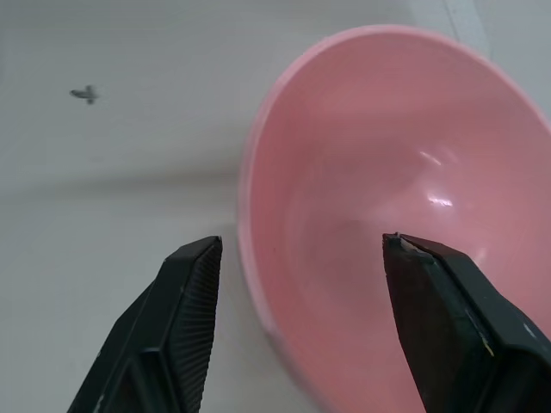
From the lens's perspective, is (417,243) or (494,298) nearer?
(494,298)

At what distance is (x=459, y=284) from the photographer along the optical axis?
0.067 metres

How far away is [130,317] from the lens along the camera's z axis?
0.065m

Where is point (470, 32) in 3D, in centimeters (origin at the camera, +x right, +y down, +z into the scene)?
(12.9, -11.3, 21.7)

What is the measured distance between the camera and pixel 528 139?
133 mm

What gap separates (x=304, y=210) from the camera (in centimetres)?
13.8

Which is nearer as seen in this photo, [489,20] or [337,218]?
[337,218]

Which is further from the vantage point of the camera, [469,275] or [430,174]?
[430,174]

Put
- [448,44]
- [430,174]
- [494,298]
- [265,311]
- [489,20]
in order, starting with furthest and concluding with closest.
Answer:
[489,20] > [430,174] > [448,44] > [265,311] > [494,298]

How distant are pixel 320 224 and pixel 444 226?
0.199 feet

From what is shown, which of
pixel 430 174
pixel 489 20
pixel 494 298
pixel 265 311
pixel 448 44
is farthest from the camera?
pixel 489 20

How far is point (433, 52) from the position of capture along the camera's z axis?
0.396 feet

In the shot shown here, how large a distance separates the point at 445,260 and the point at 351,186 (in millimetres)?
79

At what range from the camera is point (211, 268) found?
8.8cm

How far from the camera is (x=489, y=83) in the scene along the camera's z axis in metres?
0.126

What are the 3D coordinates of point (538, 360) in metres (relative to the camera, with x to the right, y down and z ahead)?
(0.043, 0.025, 0.054)

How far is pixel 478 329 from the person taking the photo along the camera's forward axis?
6.0 cm

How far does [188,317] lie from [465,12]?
0.842ft

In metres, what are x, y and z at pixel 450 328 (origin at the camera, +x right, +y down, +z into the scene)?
(0.034, 0.023, 0.064)

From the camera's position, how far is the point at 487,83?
0.415 ft

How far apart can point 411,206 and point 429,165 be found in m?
0.021
